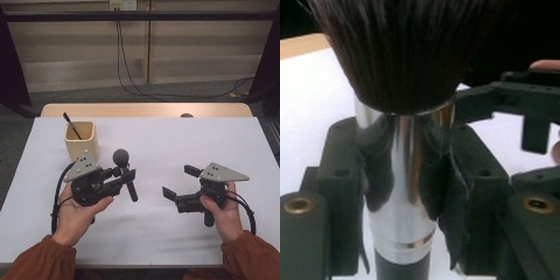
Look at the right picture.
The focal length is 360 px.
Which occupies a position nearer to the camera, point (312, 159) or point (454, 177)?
point (454, 177)

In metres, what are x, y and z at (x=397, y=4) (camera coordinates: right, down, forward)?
(-0.004, -0.024, 0.062)

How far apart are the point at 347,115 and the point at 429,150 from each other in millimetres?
348

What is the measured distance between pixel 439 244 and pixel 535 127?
116 mm

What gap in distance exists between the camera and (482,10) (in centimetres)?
6.9

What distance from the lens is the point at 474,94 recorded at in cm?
25.7

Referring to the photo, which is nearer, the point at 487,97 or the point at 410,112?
the point at 410,112

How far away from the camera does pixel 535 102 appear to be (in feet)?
0.813

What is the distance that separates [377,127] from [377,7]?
0.085 ft

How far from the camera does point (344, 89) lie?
471 mm

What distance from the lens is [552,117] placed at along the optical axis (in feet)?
0.807

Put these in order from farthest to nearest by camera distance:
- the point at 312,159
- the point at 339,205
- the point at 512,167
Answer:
the point at 512,167
the point at 312,159
the point at 339,205

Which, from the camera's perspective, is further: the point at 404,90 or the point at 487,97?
the point at 487,97

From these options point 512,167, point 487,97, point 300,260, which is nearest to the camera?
point 300,260

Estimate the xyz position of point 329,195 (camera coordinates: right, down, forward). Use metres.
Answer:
(-0.019, 0.012, 0.075)

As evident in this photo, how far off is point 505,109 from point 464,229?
188 millimetres

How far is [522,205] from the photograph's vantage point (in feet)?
0.246

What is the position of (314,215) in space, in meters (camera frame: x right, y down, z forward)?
(-0.020, 0.014, 0.066)

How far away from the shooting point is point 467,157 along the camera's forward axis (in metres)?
0.087

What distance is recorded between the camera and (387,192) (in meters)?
0.087

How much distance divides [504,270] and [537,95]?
18.5 centimetres

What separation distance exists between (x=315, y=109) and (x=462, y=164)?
1.163ft

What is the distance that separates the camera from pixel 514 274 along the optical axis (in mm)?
75
